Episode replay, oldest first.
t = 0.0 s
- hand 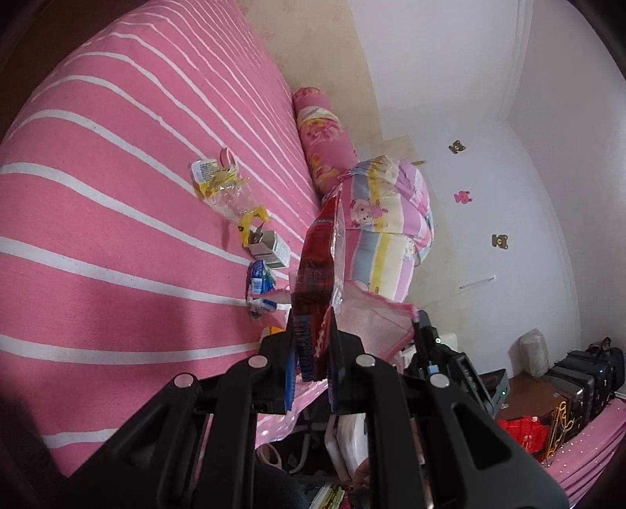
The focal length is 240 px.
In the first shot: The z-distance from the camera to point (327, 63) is 50.8 in.
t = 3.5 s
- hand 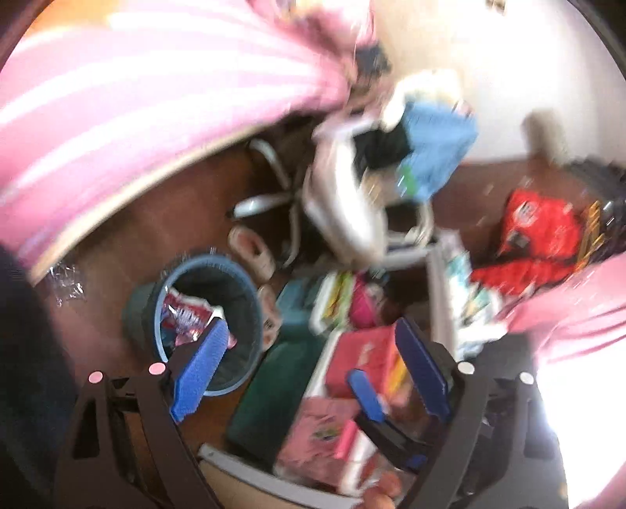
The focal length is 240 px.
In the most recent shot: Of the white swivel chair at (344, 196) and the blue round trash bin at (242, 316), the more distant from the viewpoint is the white swivel chair.
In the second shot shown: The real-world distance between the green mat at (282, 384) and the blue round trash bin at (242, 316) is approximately 15.0 in.
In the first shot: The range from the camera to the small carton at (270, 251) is 15.2 in.
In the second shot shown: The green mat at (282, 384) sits 29.7 in from the camera.
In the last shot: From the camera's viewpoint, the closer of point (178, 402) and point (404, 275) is point (178, 402).
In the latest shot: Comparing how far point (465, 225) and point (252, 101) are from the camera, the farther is point (465, 225).
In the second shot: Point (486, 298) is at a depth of 34.0 in.
